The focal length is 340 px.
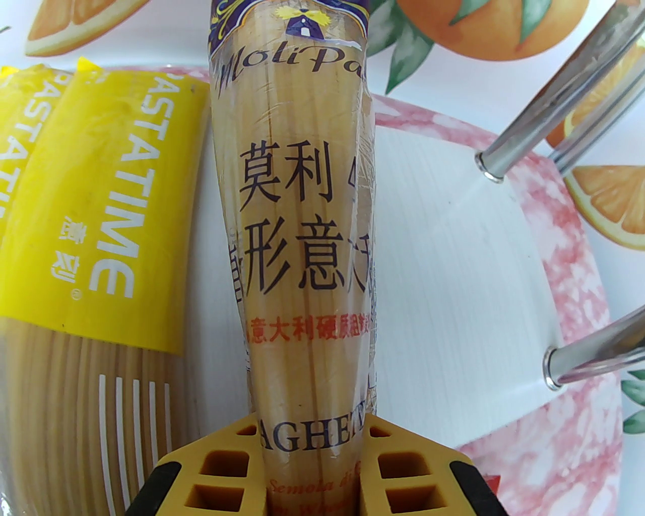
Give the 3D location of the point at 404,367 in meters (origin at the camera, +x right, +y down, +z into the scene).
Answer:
(0.041, 0.048, 0.144)

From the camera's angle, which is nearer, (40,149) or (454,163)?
(40,149)

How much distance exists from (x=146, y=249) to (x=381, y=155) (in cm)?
14.7

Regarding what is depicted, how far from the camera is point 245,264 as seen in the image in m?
0.062

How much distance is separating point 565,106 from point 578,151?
1.289ft

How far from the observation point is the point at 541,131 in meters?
0.180

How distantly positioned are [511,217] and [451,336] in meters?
0.118

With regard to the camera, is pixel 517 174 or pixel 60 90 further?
pixel 517 174

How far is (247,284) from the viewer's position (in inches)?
2.44

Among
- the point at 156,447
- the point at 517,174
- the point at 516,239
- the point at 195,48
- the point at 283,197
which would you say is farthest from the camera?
the point at 517,174

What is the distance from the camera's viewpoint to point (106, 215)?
10.1 cm

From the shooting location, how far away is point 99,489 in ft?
0.214

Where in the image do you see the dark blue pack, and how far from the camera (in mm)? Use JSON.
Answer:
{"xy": [298, 227], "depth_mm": 59}

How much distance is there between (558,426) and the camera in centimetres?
22.9

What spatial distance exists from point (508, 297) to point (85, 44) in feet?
1.500

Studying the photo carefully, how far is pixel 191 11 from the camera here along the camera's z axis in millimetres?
248

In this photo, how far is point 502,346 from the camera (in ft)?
0.544

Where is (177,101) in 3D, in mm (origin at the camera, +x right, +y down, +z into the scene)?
(-65, -76, 140)
